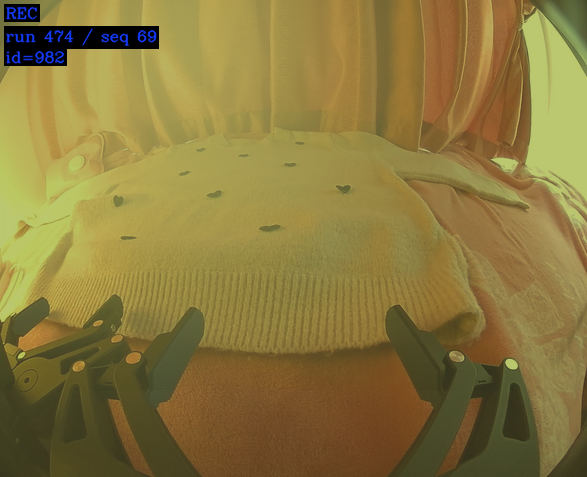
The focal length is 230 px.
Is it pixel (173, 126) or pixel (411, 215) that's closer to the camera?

pixel (411, 215)

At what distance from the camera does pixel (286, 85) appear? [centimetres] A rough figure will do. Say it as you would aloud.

forty-two centimetres

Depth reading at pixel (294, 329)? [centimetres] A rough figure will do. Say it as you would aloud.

fifteen centimetres

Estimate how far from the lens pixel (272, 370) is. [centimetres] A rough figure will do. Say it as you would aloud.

thirteen centimetres

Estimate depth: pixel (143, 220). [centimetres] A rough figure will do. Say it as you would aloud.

twenty-five centimetres

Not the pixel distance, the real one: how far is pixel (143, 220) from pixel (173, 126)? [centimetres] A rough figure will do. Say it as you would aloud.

thirty-six centimetres

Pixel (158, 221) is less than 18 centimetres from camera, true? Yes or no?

no

